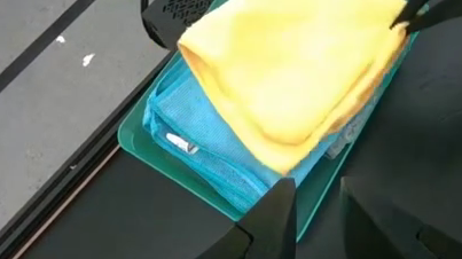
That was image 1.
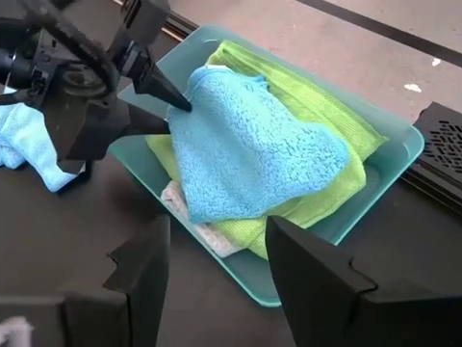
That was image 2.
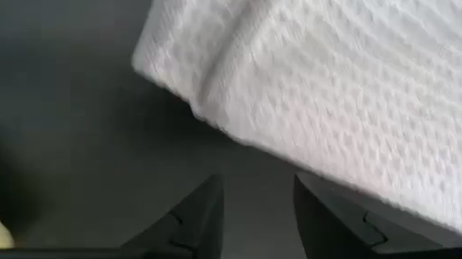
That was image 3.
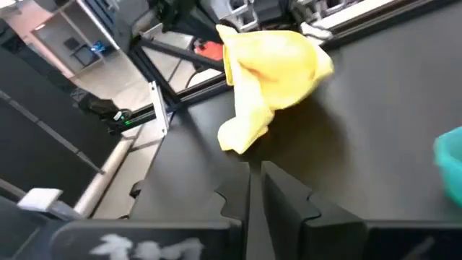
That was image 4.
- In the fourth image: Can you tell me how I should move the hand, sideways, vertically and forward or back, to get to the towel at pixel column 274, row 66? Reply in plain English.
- 4.6 cm to the right, 2.8 cm up and 23.1 cm forward, relative to the hand.
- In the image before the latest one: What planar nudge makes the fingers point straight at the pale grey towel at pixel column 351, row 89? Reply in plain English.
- Correction is 4.6 cm to the right and 2.9 cm up.
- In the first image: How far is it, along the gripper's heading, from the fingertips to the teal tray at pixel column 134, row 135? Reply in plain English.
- It's 21.2 cm.
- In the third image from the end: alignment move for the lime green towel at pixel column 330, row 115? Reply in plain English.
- Needs 11.6 cm to the right and 0.9 cm up to point at the lime green towel at pixel column 330, row 115.
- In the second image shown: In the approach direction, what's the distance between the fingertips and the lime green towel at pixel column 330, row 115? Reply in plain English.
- Estimated 18.1 cm.
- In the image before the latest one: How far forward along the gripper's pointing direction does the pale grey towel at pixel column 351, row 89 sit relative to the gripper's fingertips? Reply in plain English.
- Around 4.5 cm to go.
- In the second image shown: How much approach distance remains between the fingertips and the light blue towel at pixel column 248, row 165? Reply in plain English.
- The light blue towel at pixel column 248, row 165 is 14.4 cm ahead.
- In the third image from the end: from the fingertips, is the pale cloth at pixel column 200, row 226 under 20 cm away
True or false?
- true
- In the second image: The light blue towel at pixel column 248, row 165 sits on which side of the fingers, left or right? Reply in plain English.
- right
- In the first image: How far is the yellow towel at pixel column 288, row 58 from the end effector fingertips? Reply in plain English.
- The yellow towel at pixel column 288, row 58 is 22.5 cm away.
